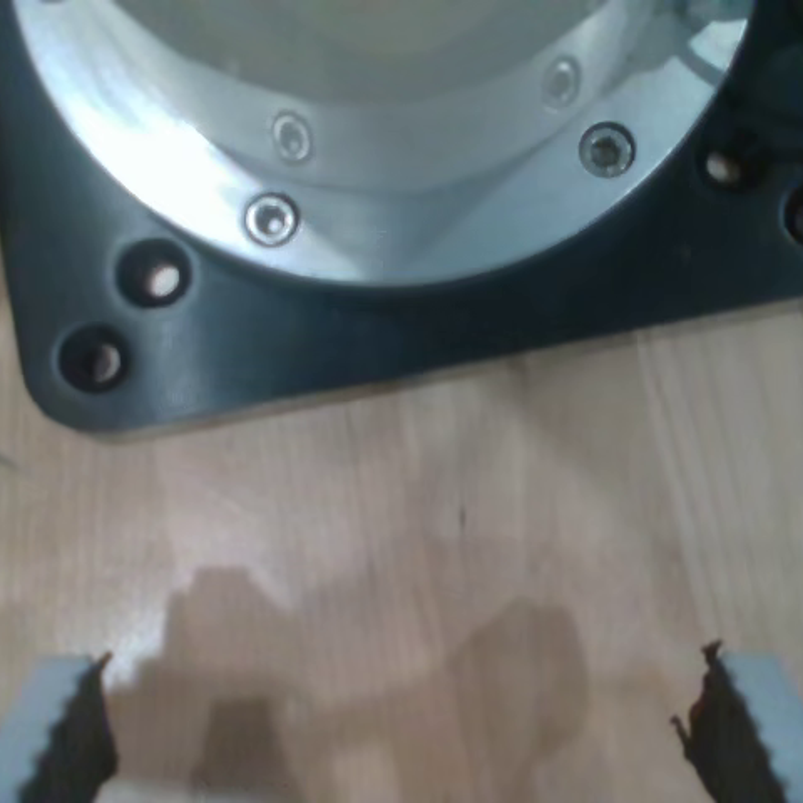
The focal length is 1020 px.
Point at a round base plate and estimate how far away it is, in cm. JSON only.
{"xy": [392, 201], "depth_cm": 15.9}
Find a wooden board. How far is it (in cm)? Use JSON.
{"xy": [424, 504], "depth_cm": 17.2}
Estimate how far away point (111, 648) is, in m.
0.172
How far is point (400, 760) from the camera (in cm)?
16.9
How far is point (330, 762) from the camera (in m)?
0.169
